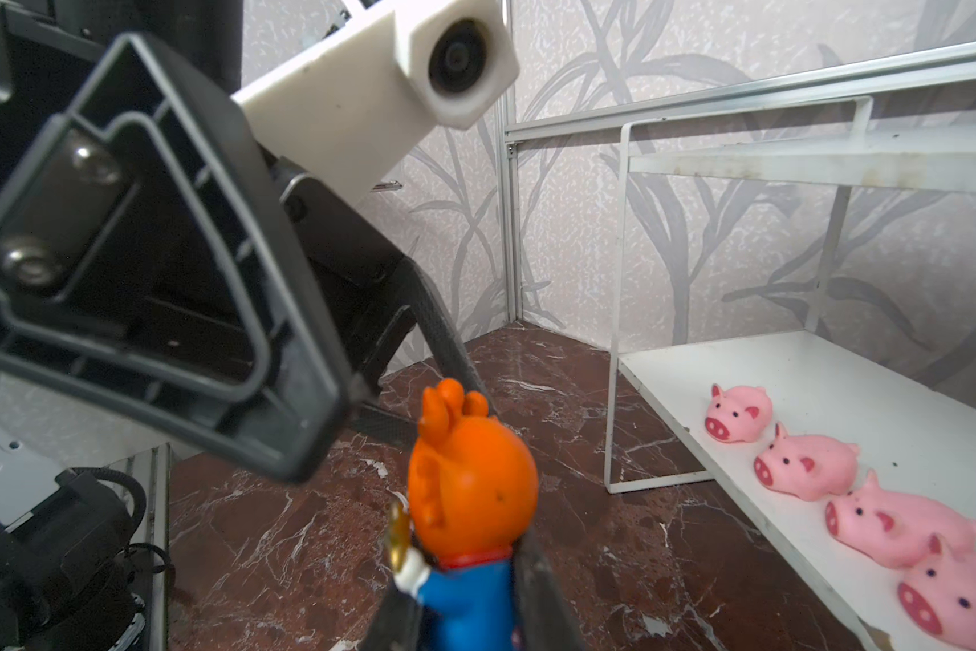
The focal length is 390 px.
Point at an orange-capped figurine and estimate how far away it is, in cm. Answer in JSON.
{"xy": [470, 470], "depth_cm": 7.5}
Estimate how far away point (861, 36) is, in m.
0.414
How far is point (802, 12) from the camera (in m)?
0.444
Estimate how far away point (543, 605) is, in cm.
6.7
